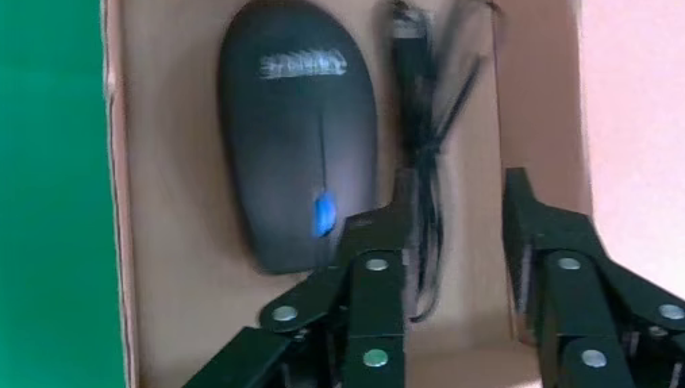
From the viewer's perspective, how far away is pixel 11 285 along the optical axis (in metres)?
0.220

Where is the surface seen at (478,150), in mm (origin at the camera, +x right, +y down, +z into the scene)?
(66, -21, 276)

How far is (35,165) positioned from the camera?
22.3 cm

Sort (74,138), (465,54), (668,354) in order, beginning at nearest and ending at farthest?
(668,354) < (74,138) < (465,54)

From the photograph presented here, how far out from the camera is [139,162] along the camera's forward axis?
0.228 metres

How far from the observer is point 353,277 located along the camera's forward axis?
0.351 ft

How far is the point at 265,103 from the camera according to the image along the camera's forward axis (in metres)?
0.218

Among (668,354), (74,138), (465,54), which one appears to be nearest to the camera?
(668,354)

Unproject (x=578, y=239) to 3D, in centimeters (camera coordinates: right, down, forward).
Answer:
(4.7, 0.9, 11.2)

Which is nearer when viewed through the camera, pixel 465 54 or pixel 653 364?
pixel 653 364

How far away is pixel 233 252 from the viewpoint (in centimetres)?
23.9

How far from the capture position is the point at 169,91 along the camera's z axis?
23.2cm

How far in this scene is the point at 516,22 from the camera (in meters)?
0.266

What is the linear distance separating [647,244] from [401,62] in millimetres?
169

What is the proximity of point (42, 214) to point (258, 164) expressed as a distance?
7.7cm

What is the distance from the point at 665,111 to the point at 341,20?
0.627ft

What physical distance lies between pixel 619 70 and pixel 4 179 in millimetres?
279

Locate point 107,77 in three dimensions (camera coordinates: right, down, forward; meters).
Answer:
(-0.072, -0.036, 0.194)

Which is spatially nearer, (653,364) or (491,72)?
(653,364)

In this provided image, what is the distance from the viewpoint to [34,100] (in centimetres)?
22.3

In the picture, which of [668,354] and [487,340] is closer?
[668,354]

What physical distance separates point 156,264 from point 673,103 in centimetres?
28.0

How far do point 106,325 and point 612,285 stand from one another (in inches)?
7.45
